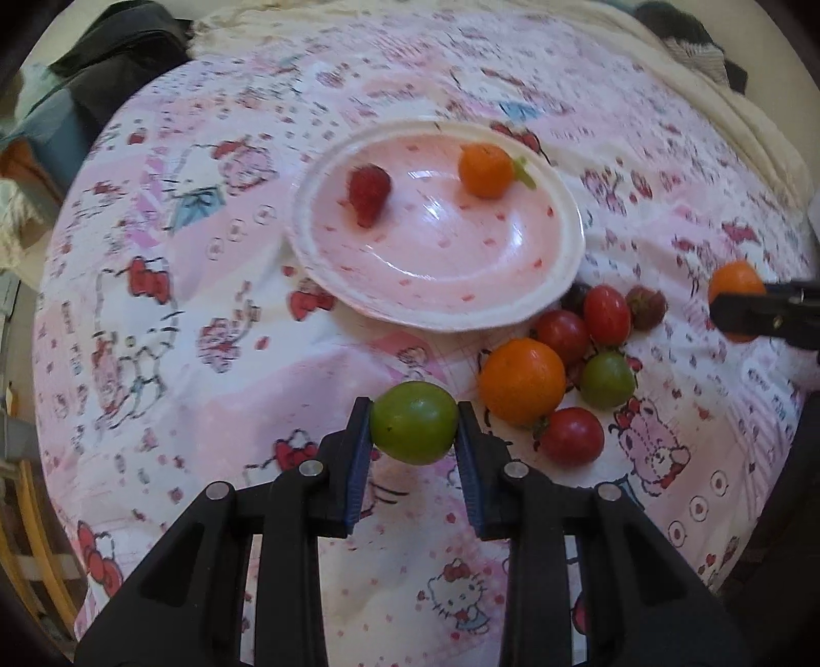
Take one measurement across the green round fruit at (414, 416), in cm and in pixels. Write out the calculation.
True span ≈ 3.0 cm
Edges: (402, 461), (424, 381)
Span in the image = √((424 − 402)² + (461 − 381)²) = 83 px
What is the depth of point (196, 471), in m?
0.12
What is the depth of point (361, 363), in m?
0.16
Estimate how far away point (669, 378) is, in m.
0.15
